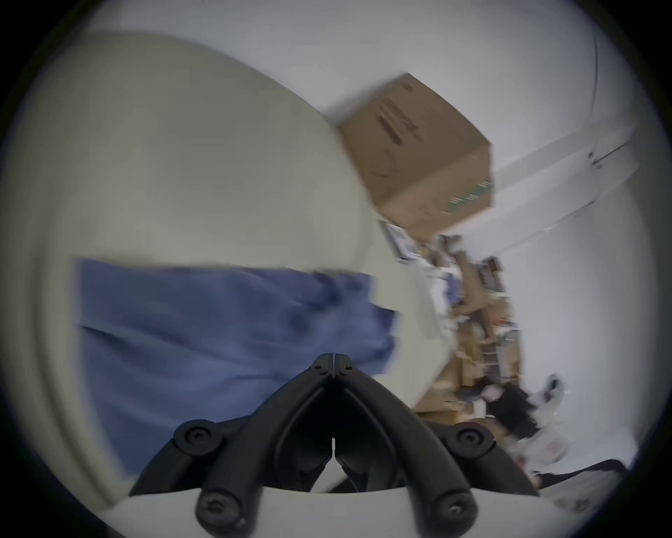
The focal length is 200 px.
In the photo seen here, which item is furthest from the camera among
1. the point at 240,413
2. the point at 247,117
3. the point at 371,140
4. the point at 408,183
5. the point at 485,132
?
the point at 485,132

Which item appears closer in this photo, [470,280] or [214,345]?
[214,345]

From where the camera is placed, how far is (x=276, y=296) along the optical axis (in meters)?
0.235

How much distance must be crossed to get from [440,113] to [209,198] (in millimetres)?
844

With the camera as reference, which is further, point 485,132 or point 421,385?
point 485,132

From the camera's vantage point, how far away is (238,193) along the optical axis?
266 millimetres

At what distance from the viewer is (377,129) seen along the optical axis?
744 millimetres

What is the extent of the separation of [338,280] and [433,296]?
43.9 centimetres

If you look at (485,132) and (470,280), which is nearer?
(485,132)

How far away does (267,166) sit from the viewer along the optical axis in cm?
34.5

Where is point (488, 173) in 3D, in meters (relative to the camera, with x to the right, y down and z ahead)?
(0.586, -0.372, 0.561)

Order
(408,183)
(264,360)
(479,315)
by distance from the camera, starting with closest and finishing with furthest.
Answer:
(264,360) < (408,183) < (479,315)

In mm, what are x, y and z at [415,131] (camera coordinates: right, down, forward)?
(314, -546, 621)

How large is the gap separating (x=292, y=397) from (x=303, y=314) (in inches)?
7.41

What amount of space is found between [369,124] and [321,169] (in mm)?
514

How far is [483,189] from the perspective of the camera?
657 mm

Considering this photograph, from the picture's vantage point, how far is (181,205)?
188 mm

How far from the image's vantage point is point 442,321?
62.9cm

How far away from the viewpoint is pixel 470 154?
1.590 ft

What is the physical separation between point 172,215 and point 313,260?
0.229m

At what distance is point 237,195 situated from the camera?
264 mm

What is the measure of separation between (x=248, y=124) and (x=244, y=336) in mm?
447

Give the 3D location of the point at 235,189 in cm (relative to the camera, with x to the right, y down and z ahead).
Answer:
(-15.5, -12.3, 26.4)
